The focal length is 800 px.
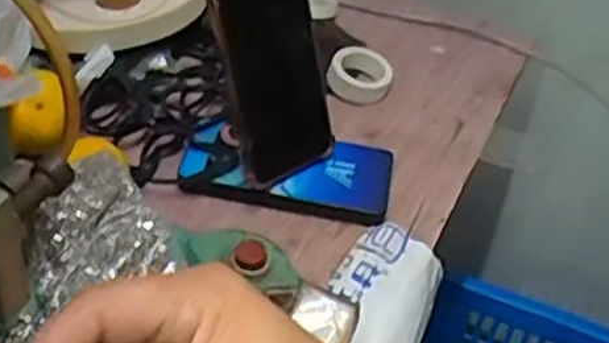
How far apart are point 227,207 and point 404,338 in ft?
0.53

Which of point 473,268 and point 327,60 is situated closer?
point 327,60

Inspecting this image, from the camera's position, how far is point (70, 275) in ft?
1.48

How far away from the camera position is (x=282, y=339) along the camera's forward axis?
0.840 feet

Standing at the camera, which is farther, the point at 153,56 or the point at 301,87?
the point at 153,56

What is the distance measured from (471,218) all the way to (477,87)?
1.521 ft

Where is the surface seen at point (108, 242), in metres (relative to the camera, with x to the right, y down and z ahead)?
(-0.116, 0.042, 0.467)

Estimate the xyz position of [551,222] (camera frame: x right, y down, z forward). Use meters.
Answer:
(0.343, 0.071, 1.155)

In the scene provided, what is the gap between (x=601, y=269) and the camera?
123.6cm

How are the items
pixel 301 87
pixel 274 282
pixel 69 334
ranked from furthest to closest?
pixel 301 87, pixel 274 282, pixel 69 334

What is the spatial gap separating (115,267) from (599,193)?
2.561 ft

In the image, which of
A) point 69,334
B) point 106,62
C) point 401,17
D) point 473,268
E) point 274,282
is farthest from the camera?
point 473,268

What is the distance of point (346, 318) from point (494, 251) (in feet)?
2.70

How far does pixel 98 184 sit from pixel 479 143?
0.34 meters

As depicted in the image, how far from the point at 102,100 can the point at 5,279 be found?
0.48 m

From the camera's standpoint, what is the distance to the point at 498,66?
0.77 m

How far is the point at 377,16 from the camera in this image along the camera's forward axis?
807 mm

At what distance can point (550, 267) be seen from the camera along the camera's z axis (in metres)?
1.25

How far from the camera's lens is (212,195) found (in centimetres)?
60.8

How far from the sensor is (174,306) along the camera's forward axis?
0.25 m

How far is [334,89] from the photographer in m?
0.70

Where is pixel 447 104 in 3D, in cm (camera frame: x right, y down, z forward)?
(12.5, -5.9, 72.0)

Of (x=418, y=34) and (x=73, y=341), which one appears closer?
(x=73, y=341)
